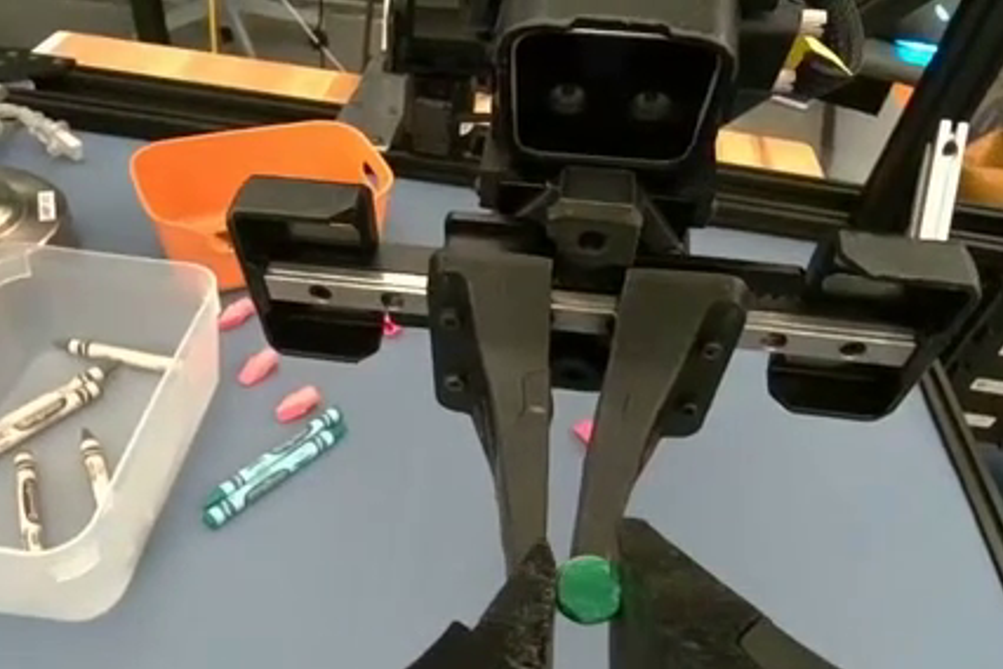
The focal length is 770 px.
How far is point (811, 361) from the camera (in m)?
0.215
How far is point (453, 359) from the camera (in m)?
0.199
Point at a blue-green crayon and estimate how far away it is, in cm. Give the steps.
Pixel: (274, 472)
Endpoints: (206, 524), (341, 426)
Apparent size = sqrt((341 - 206)^2 + (524 - 426)^2) = 167 px
Real size ≈ 8.8 cm
Depth = focal length * real size / apparent size = 770 * 8.8 / 167 = 40.6 cm
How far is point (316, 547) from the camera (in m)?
0.370
